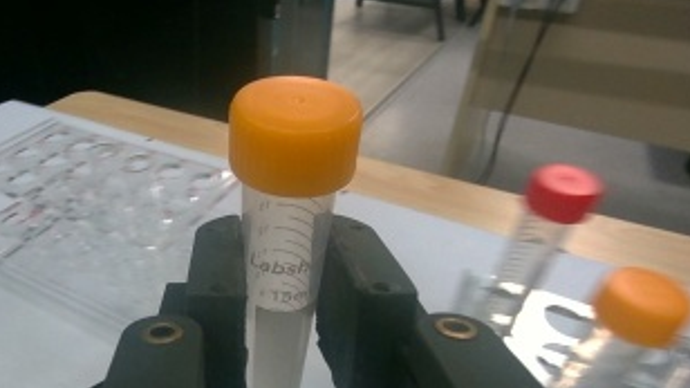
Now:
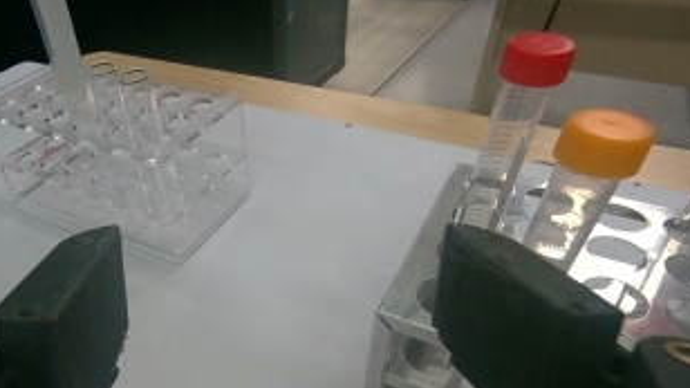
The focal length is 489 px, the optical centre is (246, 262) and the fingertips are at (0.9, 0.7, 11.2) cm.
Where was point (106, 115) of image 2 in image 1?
[102, 188]
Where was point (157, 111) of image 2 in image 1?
[157, 186]
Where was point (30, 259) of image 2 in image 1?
[13, 331]
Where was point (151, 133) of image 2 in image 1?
[151, 215]
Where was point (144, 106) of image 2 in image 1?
[142, 179]
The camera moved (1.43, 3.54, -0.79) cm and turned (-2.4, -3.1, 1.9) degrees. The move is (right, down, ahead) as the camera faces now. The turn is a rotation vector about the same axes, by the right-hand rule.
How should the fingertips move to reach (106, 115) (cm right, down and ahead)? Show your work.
Match in image 1: (102, 188)
Lens distortion: small
Without the rotation = (102, 188) rotated by (2.4, 3.1, -1.9) degrees = (127, 172)
Parallax in y = 172 - 115 = 57 px
Pixels from centre = 172 - 262 = -90 px
Depth = (focal length * move down - pixels from centre * move ahead) / parallax = (489 * 3.54 - (-90) * (-0.79)) / 57 = (1731.06 - 71.1) / 57 = 1659.96 / 57 = 29.1 cm
Right of the camera = (x - centre x) * depth / focal length = (106 - 246) * 29.1 / 489 = -8.3 cm
Down from the camera = (y - centre y) * depth / focal length = (115 - 262) * 29.1 / 489 = -8.7 cm
From the fingertips = (right, down, depth) - fingertips = (-8.3, -8.7, 29.1) - (0.9, 0.7, 11.2) = (-9.2, -9.4, 17.9) cm
Between the fingers? no
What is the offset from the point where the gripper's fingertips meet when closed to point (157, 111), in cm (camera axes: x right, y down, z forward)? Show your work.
Match in image 1: (157, 186)
Lens distortion: small
Without the rotation = (157, 186) rotated by (2.4, 3.1, -1.9) degrees = (181, 168)
Parallax in y = 168 - 111 = 57 px
Pixels from centre = 168 - 262 = -94 px
Depth = (focal length * move down - pixels from centre * move ahead) / parallax = (489 * 3.54 - (-94) * (-0.79)) / 57 = (1731.06 - 74.26) / 57 = 1656.8 / 57 = 29.1 cm
Right of the camera = (x - centre x) * depth / focal length = (157 - 246) * 29.1 / 489 = -5.3 cm
Down from the camera = (y - centre y) * depth / focal length = (111 - 262) * 29.1 / 489 = -9.0 cm
From the fingertips = (right, down, depth) - fingertips = (-5.3, -9.0, 29.1) - (0.9, 0.7, 11.2) = (-6.2, -9.7, 17.9) cm
Between the fingers? no
